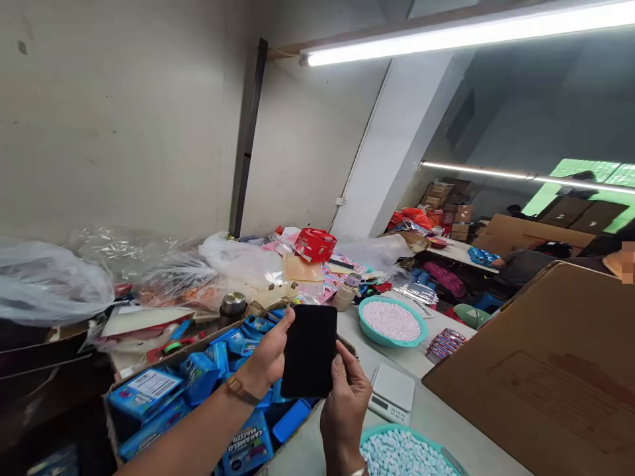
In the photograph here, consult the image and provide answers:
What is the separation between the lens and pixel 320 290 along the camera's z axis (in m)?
1.031

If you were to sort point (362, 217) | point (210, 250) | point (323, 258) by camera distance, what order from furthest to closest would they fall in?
point (362, 217)
point (323, 258)
point (210, 250)

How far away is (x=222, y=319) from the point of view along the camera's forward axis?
709mm

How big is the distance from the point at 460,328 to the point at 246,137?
5.422ft

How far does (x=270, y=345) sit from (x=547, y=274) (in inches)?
24.73

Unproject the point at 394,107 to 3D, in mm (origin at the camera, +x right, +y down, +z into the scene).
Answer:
(535, -1195, 1400)

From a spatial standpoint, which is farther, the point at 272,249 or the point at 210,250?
the point at 272,249

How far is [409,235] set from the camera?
86.33 inches

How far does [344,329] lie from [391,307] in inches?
11.39

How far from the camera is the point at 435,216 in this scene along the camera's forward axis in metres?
4.029

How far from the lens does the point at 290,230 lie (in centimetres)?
149.1

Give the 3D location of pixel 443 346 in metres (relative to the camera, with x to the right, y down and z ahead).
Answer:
(0.546, 0.624, 0.876)

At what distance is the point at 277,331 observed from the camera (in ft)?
1.054

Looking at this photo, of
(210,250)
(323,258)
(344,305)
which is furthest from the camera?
(323,258)

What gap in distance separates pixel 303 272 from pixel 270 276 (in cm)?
20.6

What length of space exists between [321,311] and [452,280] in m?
3.091

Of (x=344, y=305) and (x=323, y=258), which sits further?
(x=323, y=258)

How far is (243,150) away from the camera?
3.131 ft

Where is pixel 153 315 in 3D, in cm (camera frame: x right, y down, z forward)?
(-55.4, 35.0, 72.1)

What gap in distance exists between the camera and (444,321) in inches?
43.70

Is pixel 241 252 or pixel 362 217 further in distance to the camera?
pixel 362 217

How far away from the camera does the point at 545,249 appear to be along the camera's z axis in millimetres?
1917

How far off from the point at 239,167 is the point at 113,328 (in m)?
0.927
